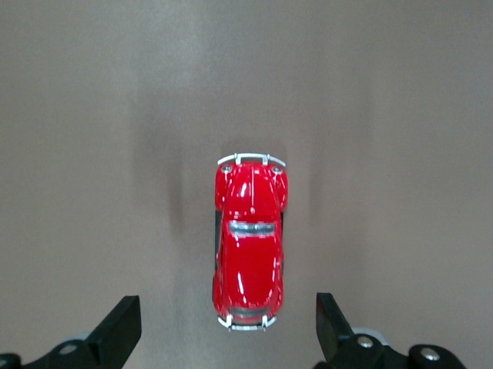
How would you describe where the toy at (248,249) is, relative to the fingers, on all three gripper axes?
(A) right 10mm; down 27mm; forward 5mm (B) right 10mm; up 27mm; forward 5mm
B
